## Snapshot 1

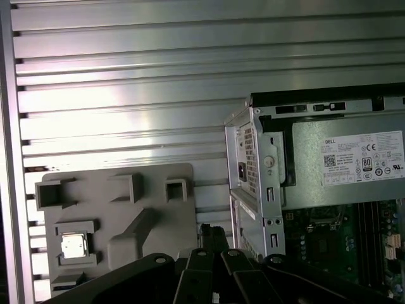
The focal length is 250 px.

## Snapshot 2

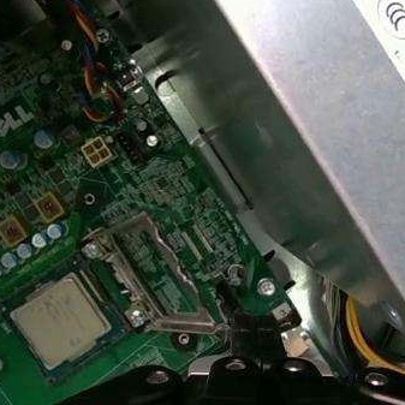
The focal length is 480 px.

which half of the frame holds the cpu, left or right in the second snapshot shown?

Left.

